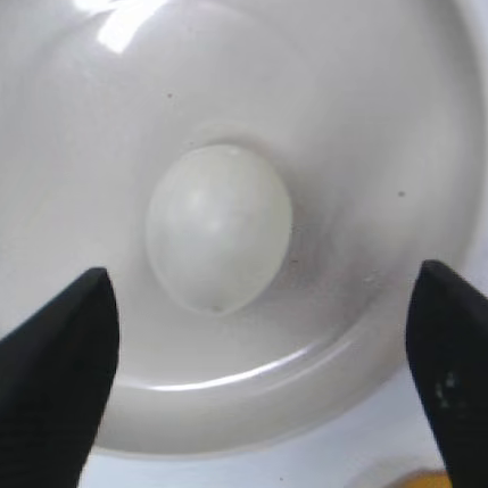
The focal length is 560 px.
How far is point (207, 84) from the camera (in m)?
0.213
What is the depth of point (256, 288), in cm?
22.8
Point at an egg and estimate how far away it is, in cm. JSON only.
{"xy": [220, 228], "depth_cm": 22.3}
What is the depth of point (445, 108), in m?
0.218
